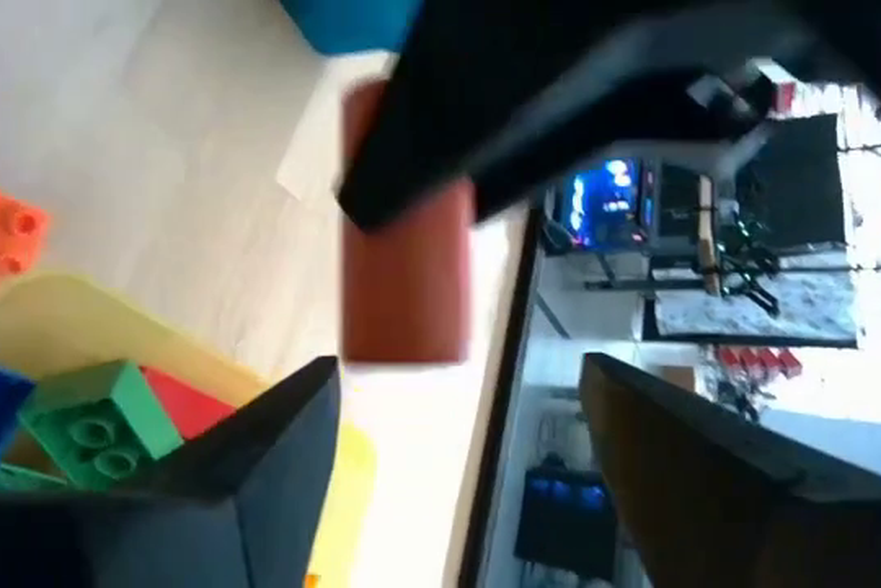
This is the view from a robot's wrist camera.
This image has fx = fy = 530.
Input: Identify whether the yellow bin near (129, 319) is left or right of the gripper in the image.
Output: Left
Input: Would the gripper still be short of the yellow bin near (129, 319) after advancing 200 mm in the direction it points? Return a boolean.
Output: False
